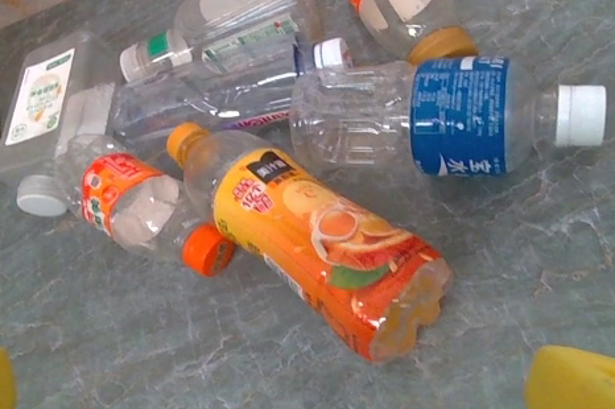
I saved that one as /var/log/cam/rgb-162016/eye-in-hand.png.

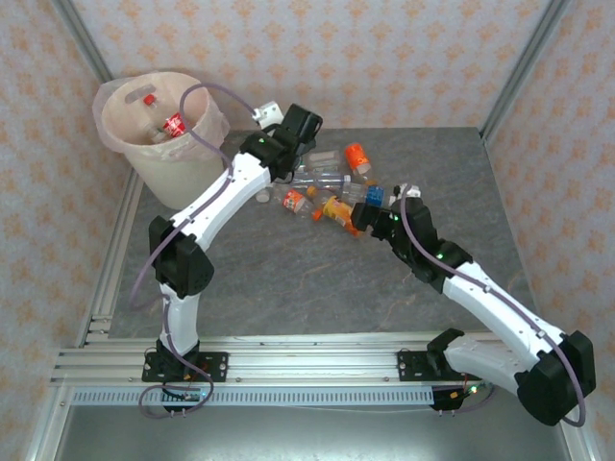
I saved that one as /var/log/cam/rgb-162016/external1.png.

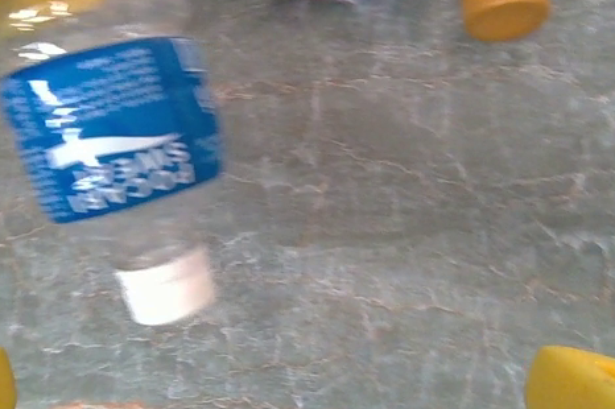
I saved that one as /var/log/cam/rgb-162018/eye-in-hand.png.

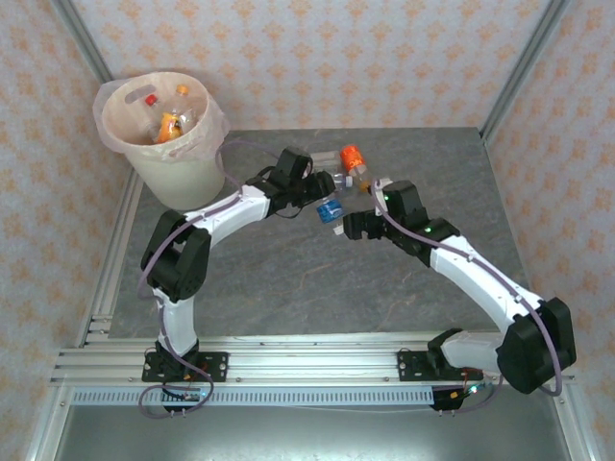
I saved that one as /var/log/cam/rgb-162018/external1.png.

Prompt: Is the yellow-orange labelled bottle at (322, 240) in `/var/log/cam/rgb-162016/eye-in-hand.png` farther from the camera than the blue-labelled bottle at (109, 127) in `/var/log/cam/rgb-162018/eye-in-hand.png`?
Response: yes

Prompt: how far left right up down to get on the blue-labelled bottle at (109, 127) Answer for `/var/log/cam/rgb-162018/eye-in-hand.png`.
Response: 1.8 in left, 0.8 in up

